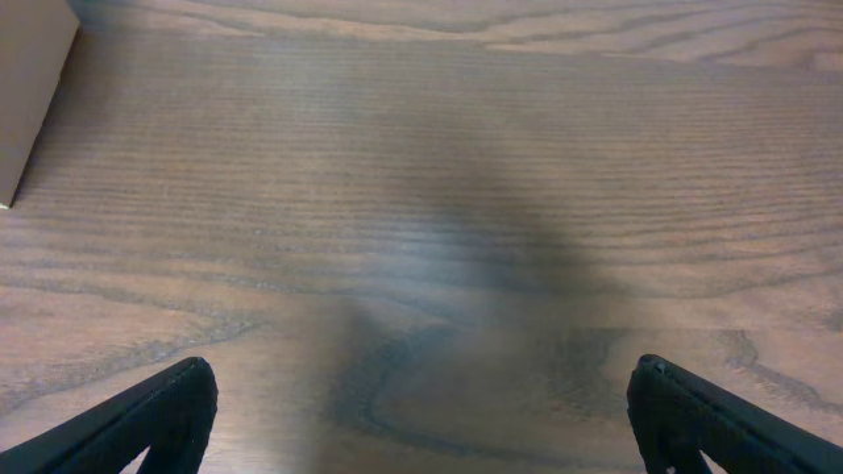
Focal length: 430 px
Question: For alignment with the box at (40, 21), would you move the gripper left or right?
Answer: left

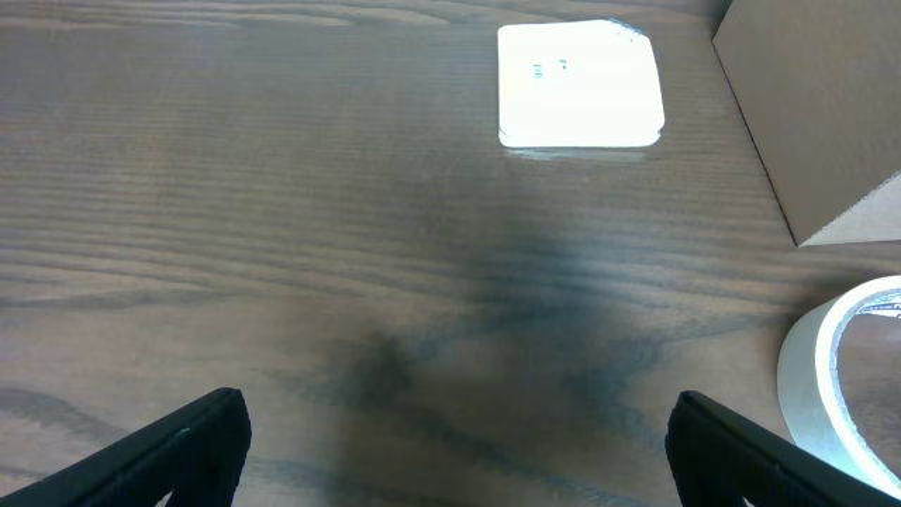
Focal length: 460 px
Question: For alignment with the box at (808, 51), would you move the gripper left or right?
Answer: right

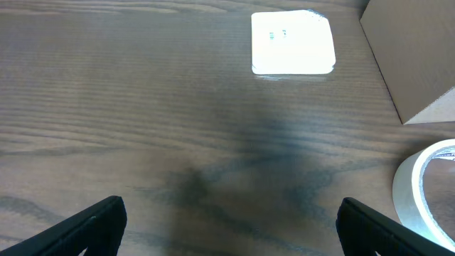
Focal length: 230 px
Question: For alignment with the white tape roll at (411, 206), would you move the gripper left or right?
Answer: right

